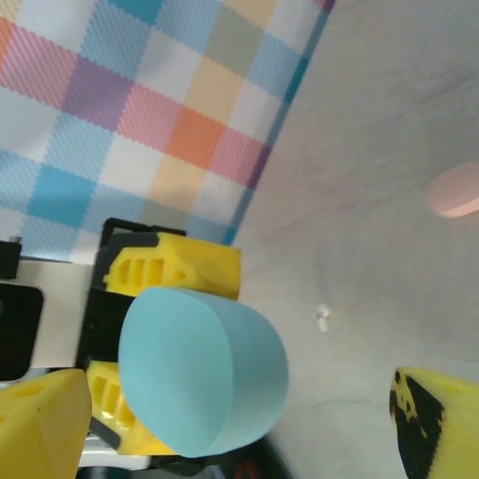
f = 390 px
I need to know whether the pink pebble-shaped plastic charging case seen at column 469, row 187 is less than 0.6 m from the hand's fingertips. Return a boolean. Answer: True
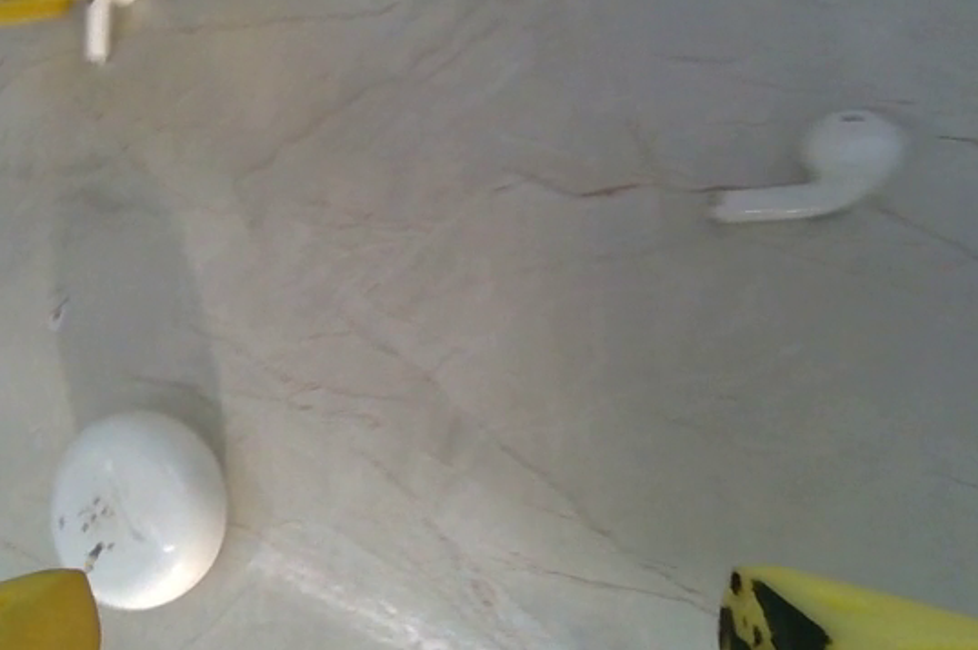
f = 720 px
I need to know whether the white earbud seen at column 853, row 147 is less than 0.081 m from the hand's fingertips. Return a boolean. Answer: False
